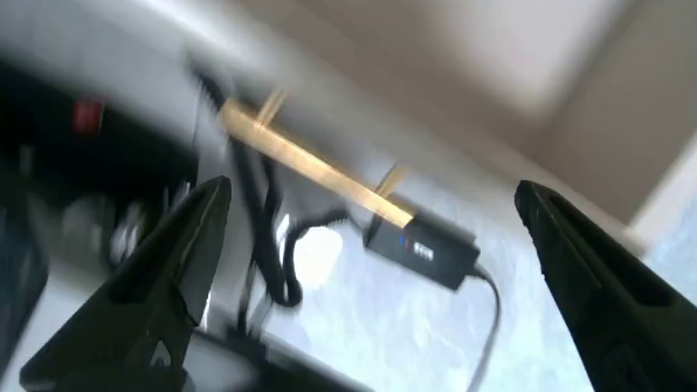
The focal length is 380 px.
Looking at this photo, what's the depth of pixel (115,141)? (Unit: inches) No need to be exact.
19 in

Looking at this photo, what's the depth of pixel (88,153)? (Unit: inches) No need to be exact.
19 in

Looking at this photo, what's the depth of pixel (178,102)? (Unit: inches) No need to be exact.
18 in

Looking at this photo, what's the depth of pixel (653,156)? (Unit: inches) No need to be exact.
9 in

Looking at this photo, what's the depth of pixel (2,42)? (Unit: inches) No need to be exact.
17 in

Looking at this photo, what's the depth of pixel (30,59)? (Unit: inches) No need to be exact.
18 in

